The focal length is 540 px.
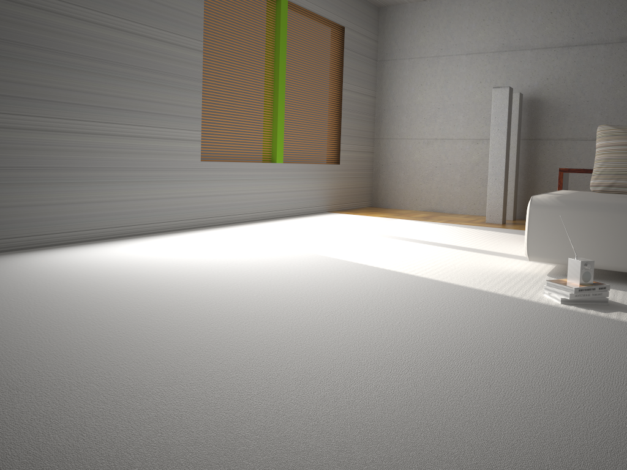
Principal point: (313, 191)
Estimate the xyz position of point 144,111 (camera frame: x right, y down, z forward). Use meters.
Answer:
(-1.48, -0.70, 4.73)

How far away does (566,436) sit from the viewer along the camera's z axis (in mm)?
1440

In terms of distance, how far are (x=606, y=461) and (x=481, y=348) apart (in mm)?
790

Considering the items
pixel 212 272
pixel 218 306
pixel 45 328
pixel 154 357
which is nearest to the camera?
pixel 154 357

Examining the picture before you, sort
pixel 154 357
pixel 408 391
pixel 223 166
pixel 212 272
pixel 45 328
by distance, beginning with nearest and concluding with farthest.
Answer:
pixel 408 391, pixel 154 357, pixel 45 328, pixel 212 272, pixel 223 166

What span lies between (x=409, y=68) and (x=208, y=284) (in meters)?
6.11

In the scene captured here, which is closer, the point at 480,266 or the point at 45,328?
the point at 45,328

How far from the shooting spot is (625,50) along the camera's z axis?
265 inches

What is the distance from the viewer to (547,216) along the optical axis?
3.56 m

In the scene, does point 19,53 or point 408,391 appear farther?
point 19,53

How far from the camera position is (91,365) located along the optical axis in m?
1.82

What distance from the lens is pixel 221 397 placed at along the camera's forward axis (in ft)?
5.27

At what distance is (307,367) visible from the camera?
1.86m

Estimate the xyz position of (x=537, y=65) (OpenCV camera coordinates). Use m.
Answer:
(3.01, -1.70, 7.28)

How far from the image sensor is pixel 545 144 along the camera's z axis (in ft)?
23.8

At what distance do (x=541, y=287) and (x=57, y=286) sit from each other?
8.97 ft

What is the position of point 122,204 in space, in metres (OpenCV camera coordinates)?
(-1.62, 0.10, 4.59)

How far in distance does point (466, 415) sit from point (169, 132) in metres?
4.05

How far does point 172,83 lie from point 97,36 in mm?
846

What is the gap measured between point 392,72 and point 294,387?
727 centimetres

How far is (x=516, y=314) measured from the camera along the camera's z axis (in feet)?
8.57

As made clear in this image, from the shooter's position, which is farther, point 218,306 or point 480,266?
point 480,266

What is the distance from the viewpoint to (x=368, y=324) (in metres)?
2.38
